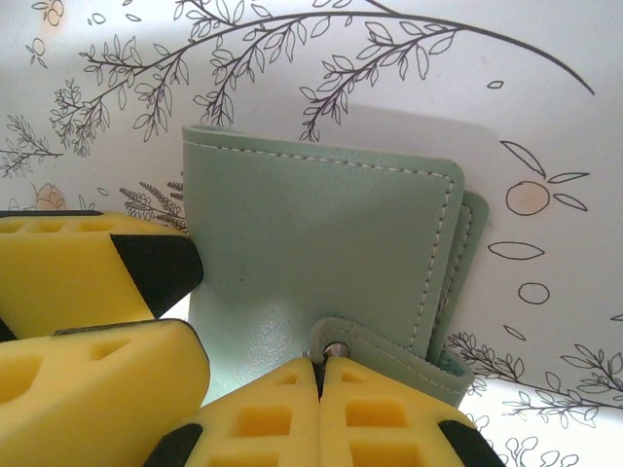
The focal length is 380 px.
The spot at x=209, y=134 and the spot at x=36, y=180: how much farther off is the second one? In cm, please.
=> 5.3
Is the spot at x=290, y=121 nearer the camera than the spot at x=537, y=104 is? Reply YES or NO.
=> NO
What's the distance from my viewpoint to the spot at x=473, y=178? In cm, please.
=> 8.7
